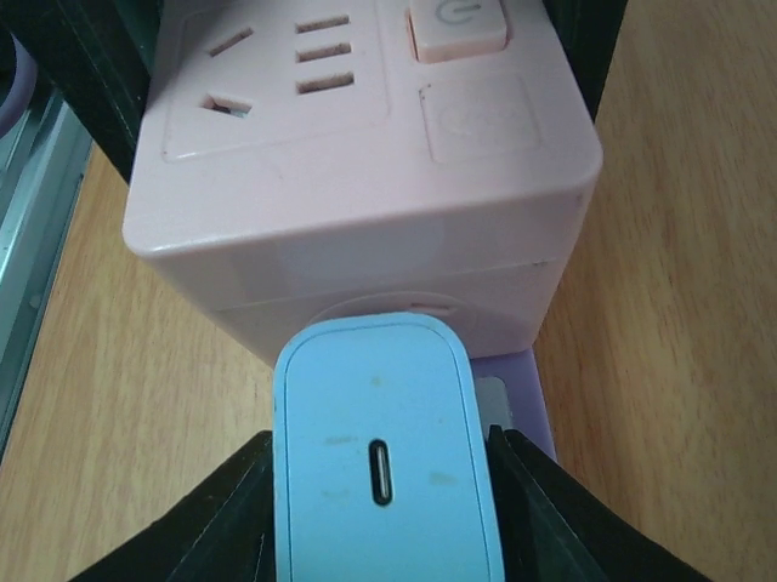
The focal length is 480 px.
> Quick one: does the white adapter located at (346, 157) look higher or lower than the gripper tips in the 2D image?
Higher
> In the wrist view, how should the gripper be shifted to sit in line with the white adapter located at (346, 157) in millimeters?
Left: 5 millimetres / up: 61 millimetres
